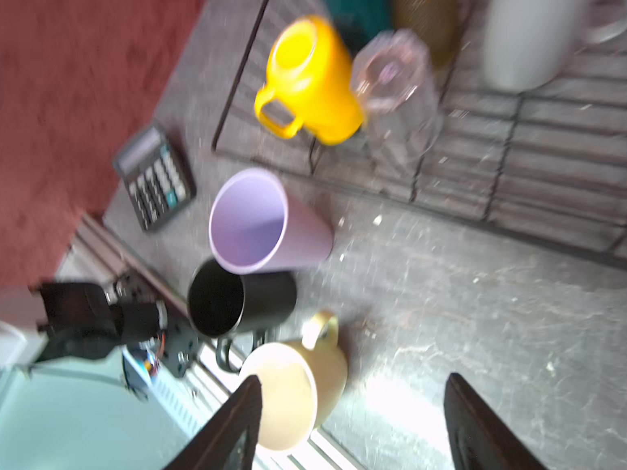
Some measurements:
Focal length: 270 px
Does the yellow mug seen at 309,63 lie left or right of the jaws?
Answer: left
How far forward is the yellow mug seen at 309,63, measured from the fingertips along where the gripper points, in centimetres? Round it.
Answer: 23
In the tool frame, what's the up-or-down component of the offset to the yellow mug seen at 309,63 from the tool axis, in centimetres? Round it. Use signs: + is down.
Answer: -11
